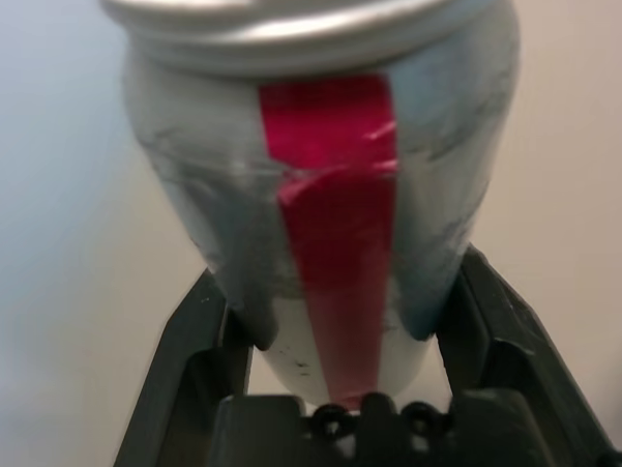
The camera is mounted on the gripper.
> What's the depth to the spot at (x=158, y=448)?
~6.5 centimeters
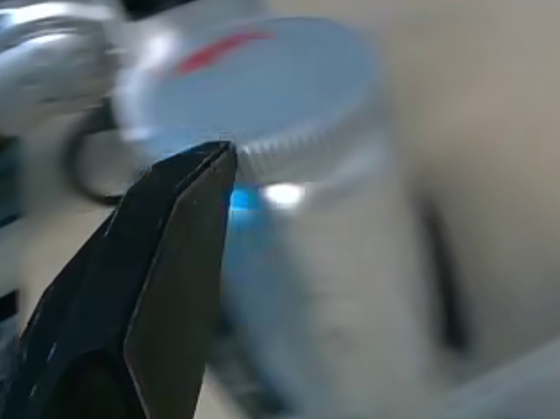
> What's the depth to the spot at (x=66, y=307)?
~8.9 centimeters
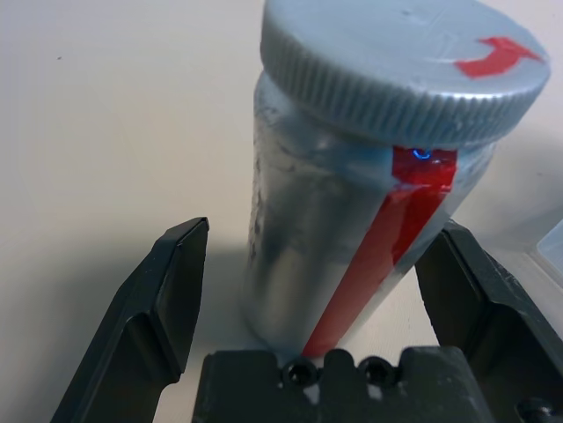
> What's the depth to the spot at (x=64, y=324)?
~12.6 centimeters
